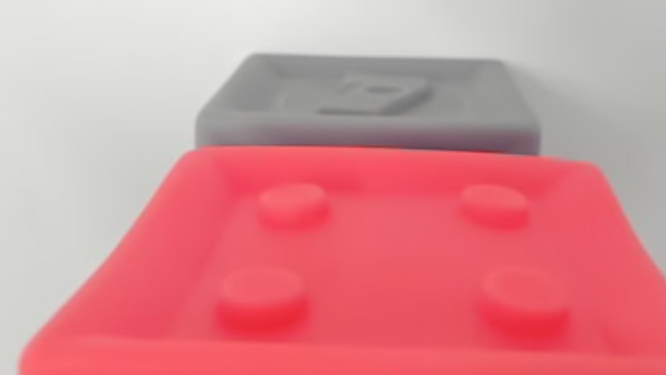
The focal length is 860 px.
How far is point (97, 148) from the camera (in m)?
0.19
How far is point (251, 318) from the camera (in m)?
0.07
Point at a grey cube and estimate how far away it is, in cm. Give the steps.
Pixel: (278, 100)
Edges: (211, 99), (528, 107)
Apparent size = √((528 - 211)² + (107 - 99)²) = 317 px
Actual size ≈ 5.4 cm
Depth = focal length × actual size / apparent size = 860 × 5.4 / 317 = 14.6 cm
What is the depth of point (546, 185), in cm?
10.2
